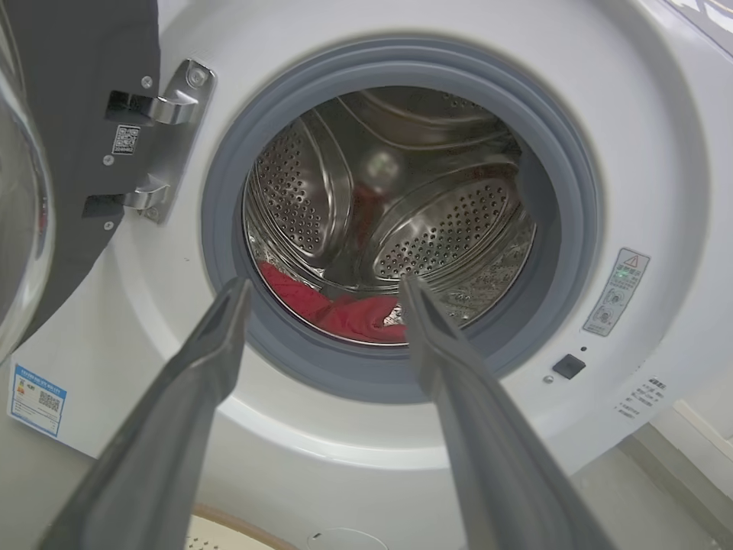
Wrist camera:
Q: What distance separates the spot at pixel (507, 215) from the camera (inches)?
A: 28.8 inches or so.
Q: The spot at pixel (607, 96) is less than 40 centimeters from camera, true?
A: Yes
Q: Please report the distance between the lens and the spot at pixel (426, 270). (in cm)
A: About 78.7 centimeters from the camera.
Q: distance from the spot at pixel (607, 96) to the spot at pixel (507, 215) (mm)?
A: Just about 471 millimeters.
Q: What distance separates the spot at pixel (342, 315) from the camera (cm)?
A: The depth is 58.3 centimeters.
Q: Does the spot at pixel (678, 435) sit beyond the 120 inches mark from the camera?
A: No
